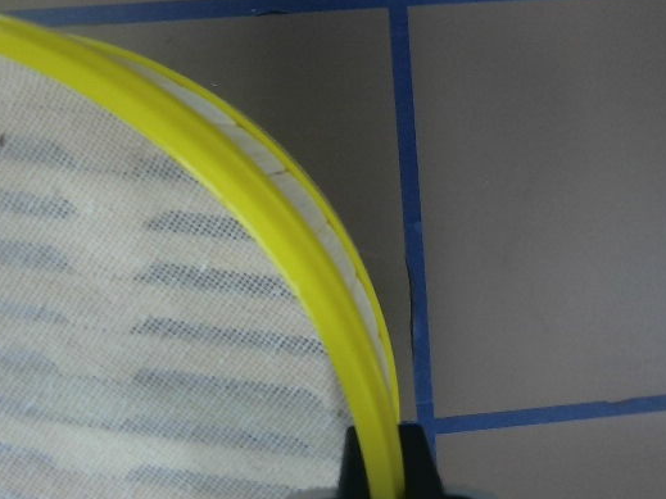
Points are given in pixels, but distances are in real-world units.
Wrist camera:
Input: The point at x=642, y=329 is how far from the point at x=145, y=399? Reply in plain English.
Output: 29.1 cm or so.
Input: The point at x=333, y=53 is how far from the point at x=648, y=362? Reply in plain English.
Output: 25.3 cm or so.
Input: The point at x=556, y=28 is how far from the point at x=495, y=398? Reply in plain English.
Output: 20.8 cm or so.
